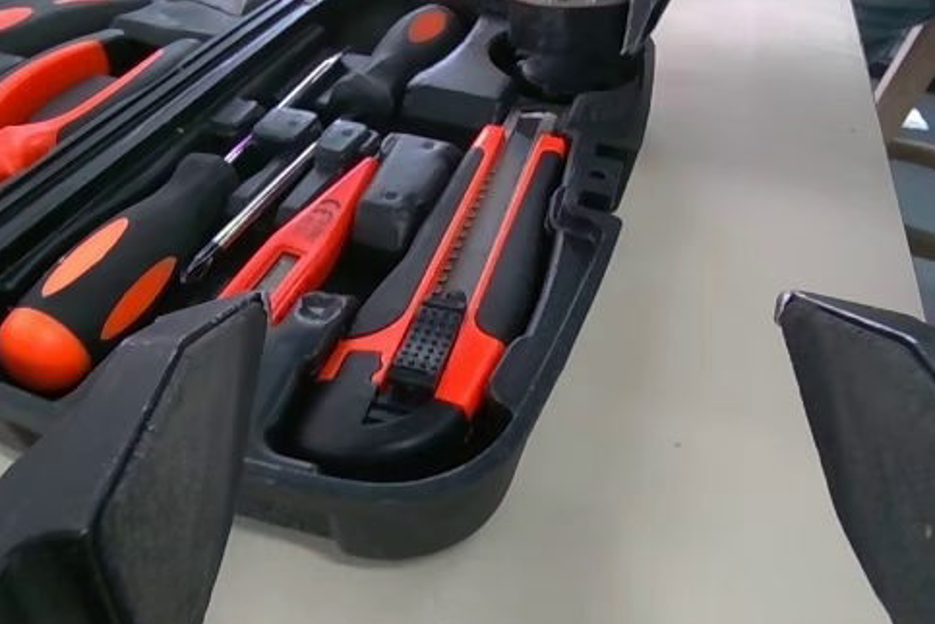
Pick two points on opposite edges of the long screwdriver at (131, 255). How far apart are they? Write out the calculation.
Actual size ≈ 2.3 cm
Endpoints: (103, 227), (166, 290)
Size in pixels = √((166 − 103)² + (290 − 227)²) = 89 px
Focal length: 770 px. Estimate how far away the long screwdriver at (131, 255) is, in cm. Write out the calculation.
Distance = focal length × actual size / size in pixels = 770 × 2.3 / 89 = 19.9 cm
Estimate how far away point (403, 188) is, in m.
0.22
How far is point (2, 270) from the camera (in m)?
0.19
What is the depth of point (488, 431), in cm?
16.1
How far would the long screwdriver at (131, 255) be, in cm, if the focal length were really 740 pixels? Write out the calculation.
Distance = focal length × actual size / size in pixels = 740 × 2.3 / 89 = 19.1 cm
